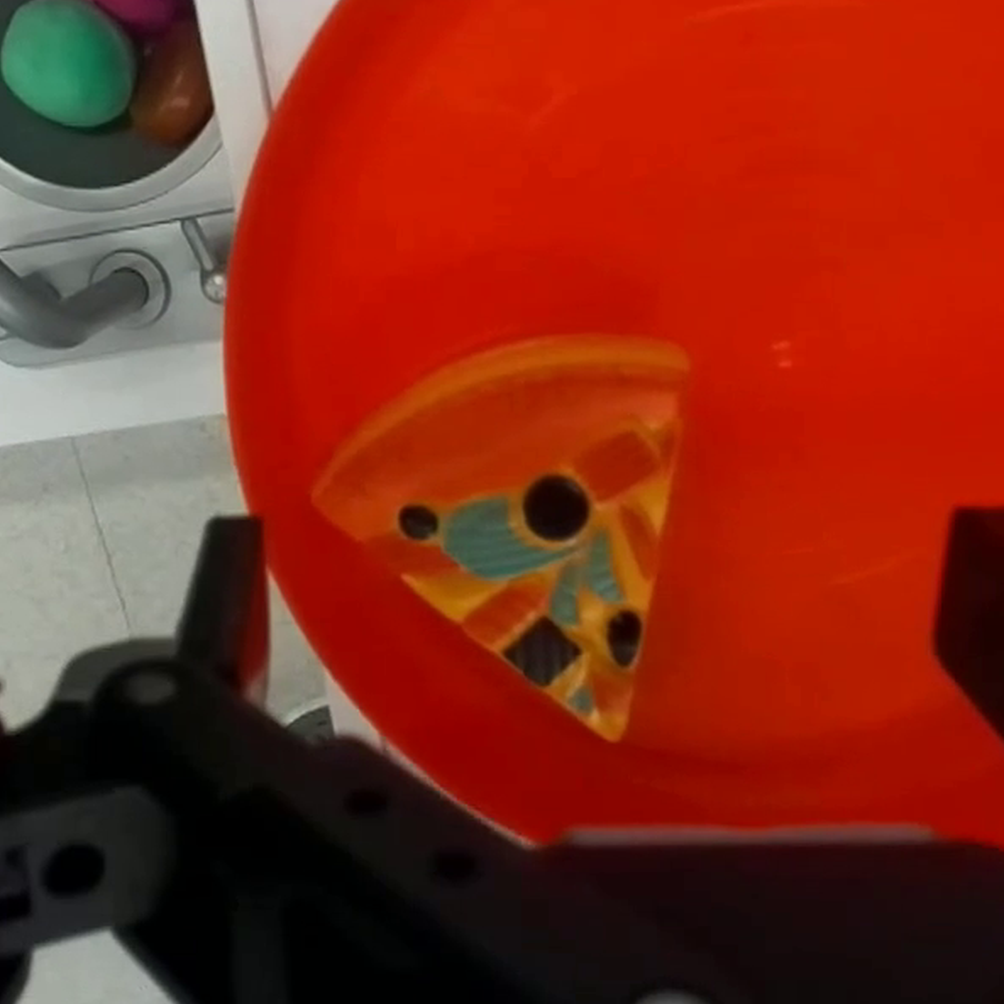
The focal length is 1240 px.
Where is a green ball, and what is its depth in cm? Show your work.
Location: (66, 46)
Endpoints: (4, 37), (133, 84)
Apparent span = sqrt((133 - 4)^2 + (84 - 37)^2) = 137 px
True span ≈ 6.5 cm
Depth = focal length * true span / apparent span = 1240 * 6.5 / 137 = 58.8 cm
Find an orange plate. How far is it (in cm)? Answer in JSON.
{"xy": [908, 105], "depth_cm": 19.8}
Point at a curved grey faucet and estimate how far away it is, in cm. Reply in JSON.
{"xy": [51, 320], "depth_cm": 46.8}
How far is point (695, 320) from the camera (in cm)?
21.1
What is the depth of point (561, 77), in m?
0.201
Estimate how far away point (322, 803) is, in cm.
9.0
